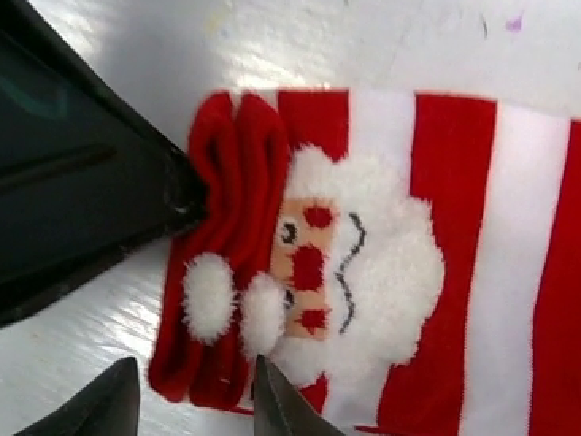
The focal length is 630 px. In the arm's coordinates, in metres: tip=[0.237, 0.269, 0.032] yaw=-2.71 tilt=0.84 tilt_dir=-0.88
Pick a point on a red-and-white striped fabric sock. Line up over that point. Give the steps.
Red-and-white striped fabric sock: pixel (465, 270)
Going straight down, the gripper lands at: (217, 362)
Offset right in the image ≈ 0.062 m
Offset up in the image ≈ 0.025 m
Image right, in the arm's axes = (cos(yaw), sin(yaw)) = (cos(-2.71), sin(-2.71)) = (-0.908, -0.418)
Image up, in the arm's axes = (-sin(yaw), cos(yaw)) = (0.418, -0.908)
Move = offset right × image right + offset up × image up = 0.062 × (-0.908, -0.418) + 0.025 × (0.418, -0.908) = (-0.046, -0.049) m
Goal = tip + move = (0.237, 0.269) + (-0.046, -0.049) = (0.191, 0.220) m
Length of the move = √((-0.046)² + (-0.049)²) = 0.067 m
Lined up already (within 0.02 m)? 0.067 ≥ 0.02, so no
